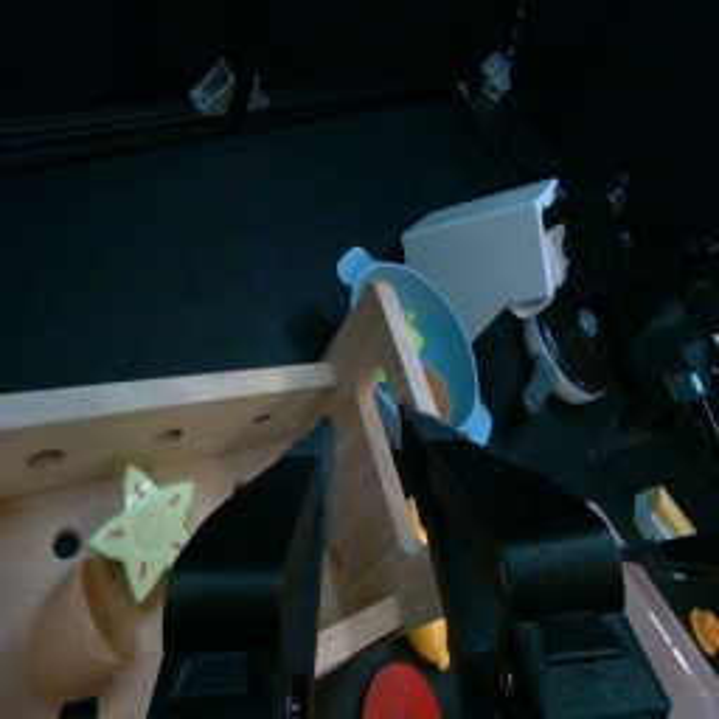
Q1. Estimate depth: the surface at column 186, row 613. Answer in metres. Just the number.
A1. 0.069

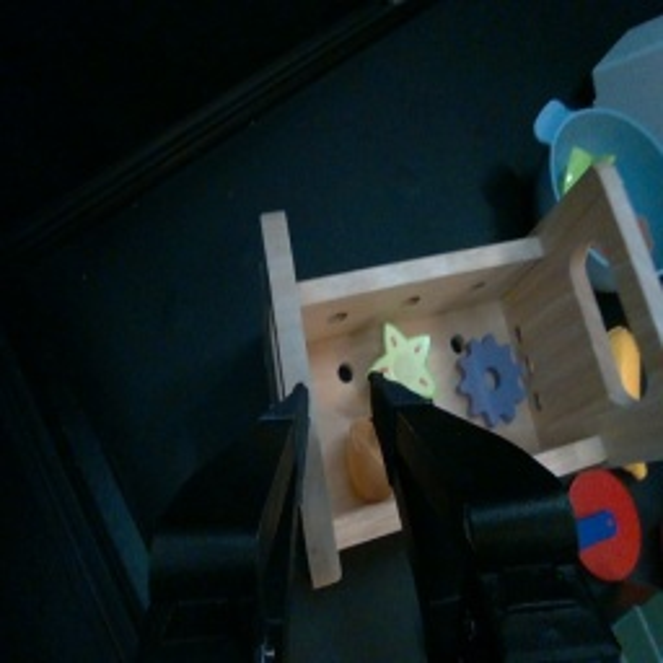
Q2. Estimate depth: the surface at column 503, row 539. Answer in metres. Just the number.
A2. 0.071

